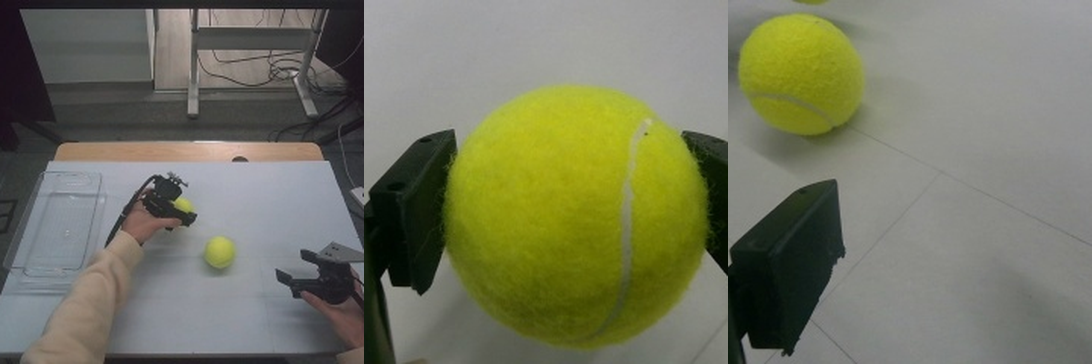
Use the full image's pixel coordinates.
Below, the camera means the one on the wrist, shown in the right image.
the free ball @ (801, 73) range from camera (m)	0.16
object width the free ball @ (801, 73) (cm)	6
